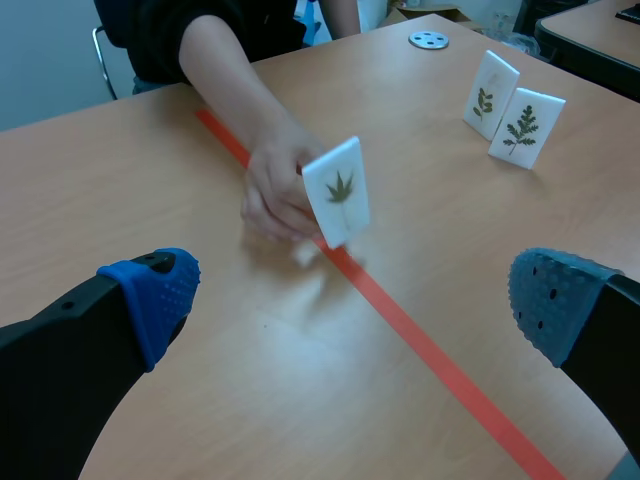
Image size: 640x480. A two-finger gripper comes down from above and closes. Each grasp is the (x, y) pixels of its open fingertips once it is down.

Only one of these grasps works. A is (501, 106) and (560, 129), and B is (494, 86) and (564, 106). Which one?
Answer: A

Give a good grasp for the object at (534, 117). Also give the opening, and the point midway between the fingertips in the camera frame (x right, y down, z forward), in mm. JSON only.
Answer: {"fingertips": [[503, 107], [557, 128]], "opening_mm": 66, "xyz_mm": [244, -154, 462]}

